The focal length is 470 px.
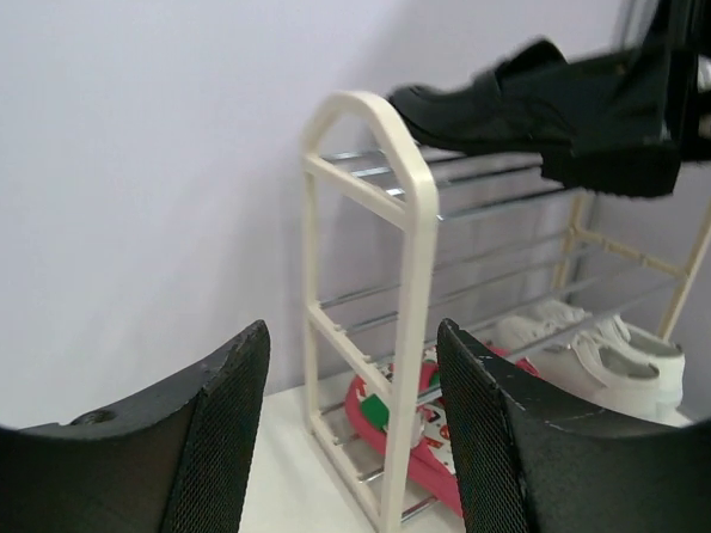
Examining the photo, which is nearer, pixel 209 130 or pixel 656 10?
pixel 656 10

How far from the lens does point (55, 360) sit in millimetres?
503

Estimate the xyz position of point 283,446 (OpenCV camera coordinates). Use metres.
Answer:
(-0.090, 0.224, 0.575)

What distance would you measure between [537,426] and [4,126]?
1.613ft

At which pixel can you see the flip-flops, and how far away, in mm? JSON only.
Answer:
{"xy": [430, 467], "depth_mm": 473}

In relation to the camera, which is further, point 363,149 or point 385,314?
point 385,314

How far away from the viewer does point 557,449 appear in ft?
0.199

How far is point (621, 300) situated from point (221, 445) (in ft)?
2.626

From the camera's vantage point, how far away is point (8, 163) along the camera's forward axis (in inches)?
16.23

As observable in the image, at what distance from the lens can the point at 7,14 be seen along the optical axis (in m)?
0.373

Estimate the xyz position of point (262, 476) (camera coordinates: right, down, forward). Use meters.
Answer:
(-0.109, 0.245, 0.537)

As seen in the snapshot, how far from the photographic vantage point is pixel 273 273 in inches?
22.74

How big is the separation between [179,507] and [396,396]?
0.306 meters

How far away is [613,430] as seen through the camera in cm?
6.0

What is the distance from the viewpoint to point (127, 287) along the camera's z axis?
0.504 m

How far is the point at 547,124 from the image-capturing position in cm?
35.2

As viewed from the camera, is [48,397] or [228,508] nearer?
[228,508]

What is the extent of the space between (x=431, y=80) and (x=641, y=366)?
434mm
